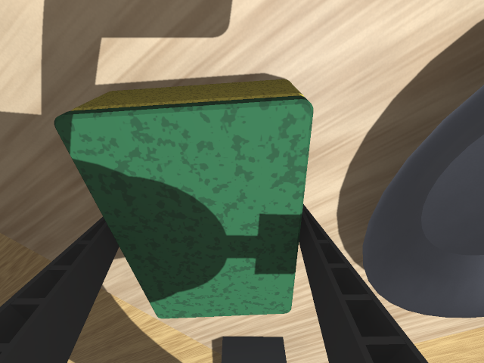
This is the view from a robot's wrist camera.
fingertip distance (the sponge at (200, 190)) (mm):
31
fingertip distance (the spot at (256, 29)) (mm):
74
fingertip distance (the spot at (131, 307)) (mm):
138
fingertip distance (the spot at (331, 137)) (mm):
63
